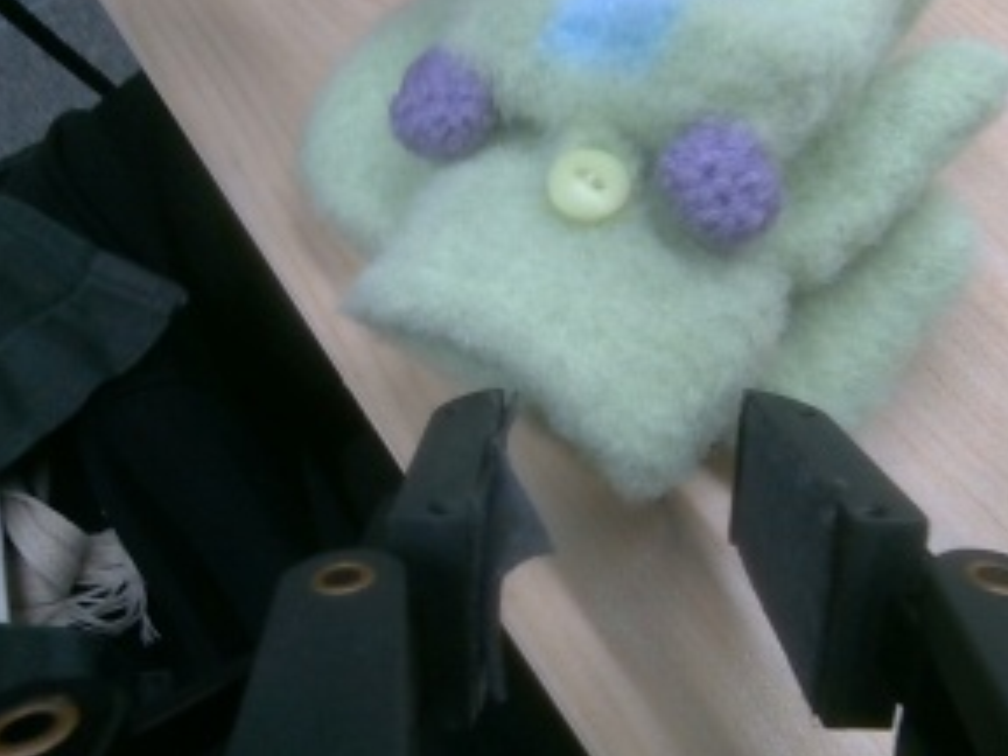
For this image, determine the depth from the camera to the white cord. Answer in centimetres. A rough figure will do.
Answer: 22 cm.
